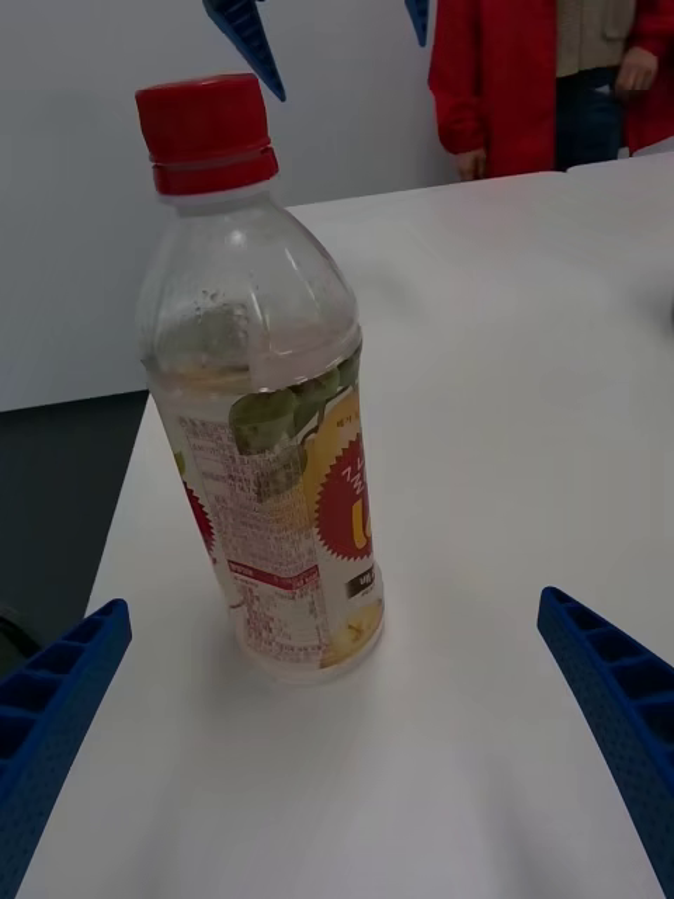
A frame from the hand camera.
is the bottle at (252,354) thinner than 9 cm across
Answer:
yes
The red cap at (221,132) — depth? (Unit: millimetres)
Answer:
About 122 mm from the camera.
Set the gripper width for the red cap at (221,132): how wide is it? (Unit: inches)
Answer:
1 in, roughly.
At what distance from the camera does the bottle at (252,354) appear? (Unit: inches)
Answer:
5 in, roughly.
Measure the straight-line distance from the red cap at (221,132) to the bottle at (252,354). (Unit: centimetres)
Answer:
They're about 5 cm apart.
